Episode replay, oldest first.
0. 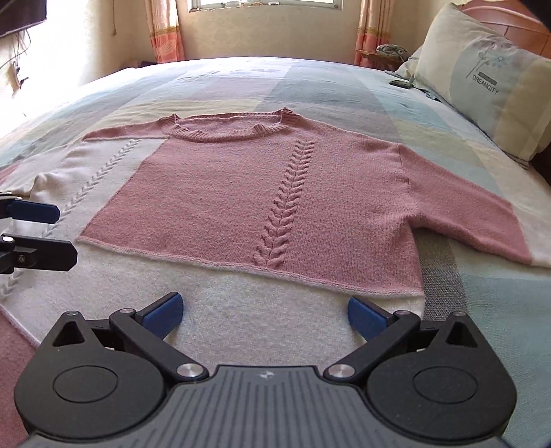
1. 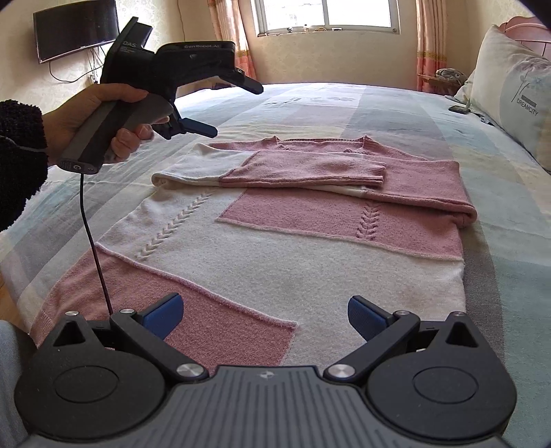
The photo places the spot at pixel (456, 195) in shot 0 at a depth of 23.4 cm.
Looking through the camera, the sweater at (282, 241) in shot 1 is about 26.6 cm away.
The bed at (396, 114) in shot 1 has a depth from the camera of 62.1 cm.
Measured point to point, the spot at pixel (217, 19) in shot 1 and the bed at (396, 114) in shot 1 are 243.3 cm apart.
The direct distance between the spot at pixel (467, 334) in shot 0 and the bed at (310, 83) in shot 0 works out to 65.9 cm.
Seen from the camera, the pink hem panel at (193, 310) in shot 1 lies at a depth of 21.0 cm.
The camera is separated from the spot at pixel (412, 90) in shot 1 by 179.9 cm.
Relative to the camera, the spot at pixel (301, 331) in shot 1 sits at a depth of 18.6 cm.
